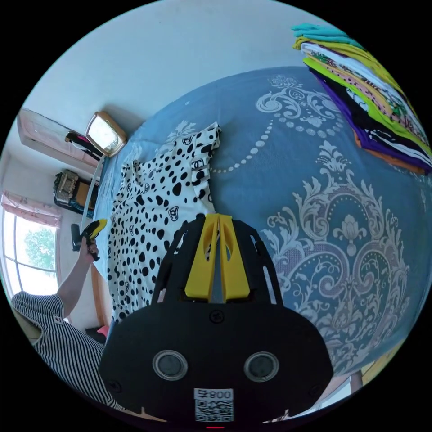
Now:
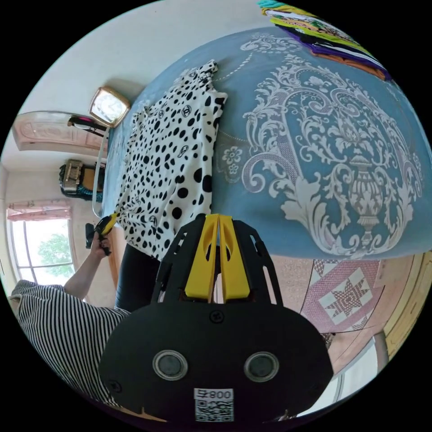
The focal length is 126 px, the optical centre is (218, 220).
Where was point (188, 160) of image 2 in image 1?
hidden
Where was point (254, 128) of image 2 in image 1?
hidden
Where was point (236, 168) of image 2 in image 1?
hidden
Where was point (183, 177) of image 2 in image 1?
hidden
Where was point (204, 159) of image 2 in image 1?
hidden
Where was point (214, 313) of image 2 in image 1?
on the gripper
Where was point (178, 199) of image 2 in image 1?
hidden
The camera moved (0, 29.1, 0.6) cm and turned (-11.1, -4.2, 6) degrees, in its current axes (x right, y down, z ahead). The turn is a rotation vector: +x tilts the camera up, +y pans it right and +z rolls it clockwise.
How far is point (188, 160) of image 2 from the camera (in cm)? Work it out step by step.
Match in image 1: hidden, so can't triangulate
Depth by eye ~ 29.3 cm
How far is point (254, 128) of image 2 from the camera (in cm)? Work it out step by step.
Match in image 1: hidden, so can't triangulate
Depth by eye ~ 21.7 cm
